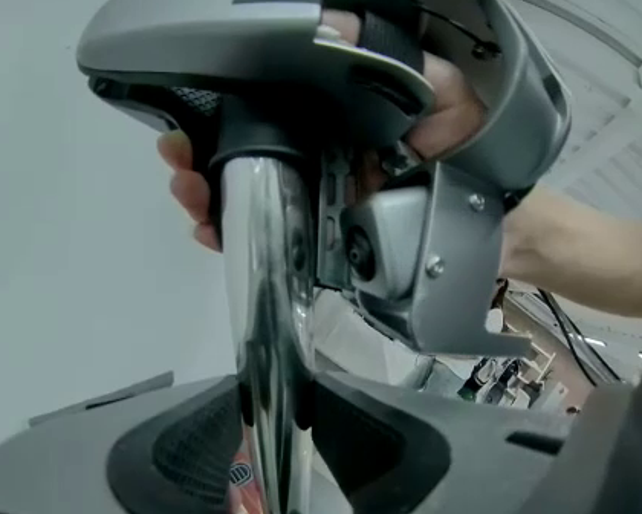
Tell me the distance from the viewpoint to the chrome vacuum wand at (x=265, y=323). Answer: 2.9 in.
